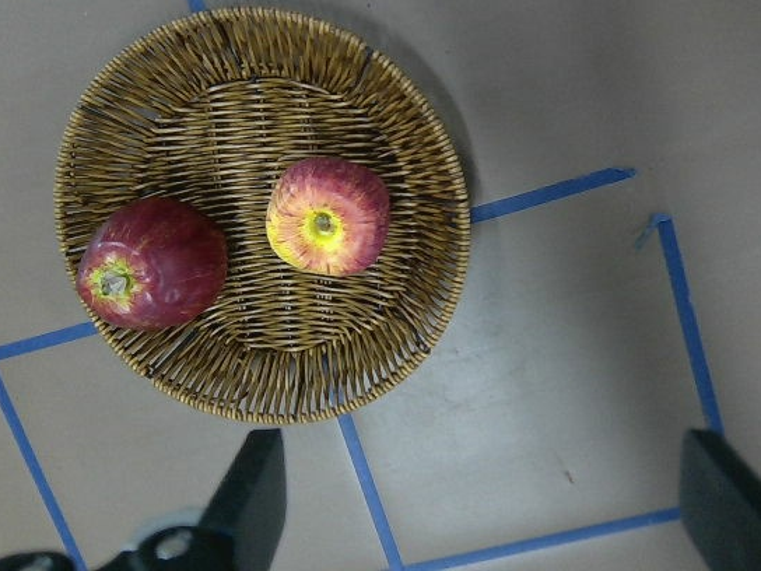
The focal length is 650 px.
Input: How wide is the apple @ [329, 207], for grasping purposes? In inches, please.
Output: About 2.7 in
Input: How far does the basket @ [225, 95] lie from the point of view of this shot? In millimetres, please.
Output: About 416 mm
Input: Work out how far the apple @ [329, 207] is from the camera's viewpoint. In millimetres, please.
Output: About 364 mm
